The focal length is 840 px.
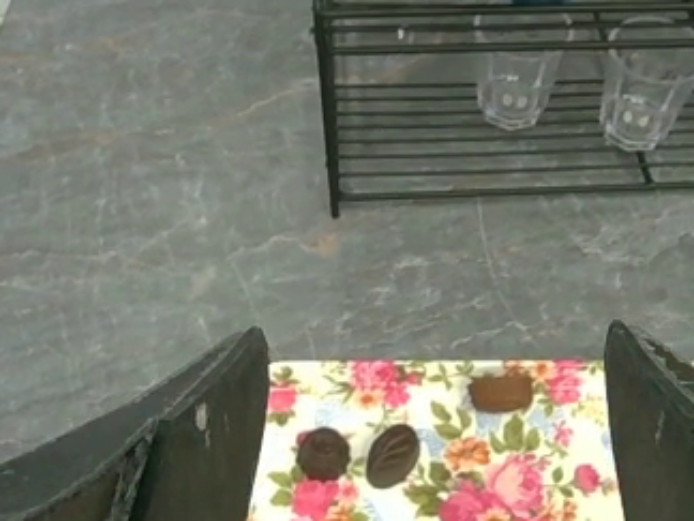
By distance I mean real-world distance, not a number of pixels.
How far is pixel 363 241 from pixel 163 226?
0.423 feet

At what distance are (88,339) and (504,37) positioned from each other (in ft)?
1.043

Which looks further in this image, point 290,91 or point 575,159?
point 290,91

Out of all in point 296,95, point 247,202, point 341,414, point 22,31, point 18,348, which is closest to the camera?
point 341,414

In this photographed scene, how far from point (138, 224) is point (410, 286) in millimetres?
181

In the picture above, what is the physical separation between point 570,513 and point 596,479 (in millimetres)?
25

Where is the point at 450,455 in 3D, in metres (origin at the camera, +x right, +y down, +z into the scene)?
(0.057, 0.107, 0.458)

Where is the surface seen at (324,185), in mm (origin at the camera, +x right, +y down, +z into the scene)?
(-14, -51, 572)

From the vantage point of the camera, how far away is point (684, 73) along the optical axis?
51.3 centimetres

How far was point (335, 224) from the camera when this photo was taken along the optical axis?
553mm

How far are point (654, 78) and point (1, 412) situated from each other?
436 millimetres

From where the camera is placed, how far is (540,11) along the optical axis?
42.2 cm

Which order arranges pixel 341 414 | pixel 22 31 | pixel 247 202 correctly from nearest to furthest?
pixel 341 414 → pixel 247 202 → pixel 22 31

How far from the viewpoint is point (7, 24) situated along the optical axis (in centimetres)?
67.2

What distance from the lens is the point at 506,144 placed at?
58.2 centimetres

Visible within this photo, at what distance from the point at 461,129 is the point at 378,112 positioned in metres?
0.061

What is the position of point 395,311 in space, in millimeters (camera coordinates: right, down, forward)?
(30, 31, 514)

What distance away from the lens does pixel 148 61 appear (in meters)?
0.644

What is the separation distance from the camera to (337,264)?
53.5 centimetres

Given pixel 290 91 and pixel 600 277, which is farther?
pixel 290 91

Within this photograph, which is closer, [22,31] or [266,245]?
[266,245]

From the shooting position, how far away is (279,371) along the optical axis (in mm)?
490

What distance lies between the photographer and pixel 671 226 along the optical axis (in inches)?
21.29
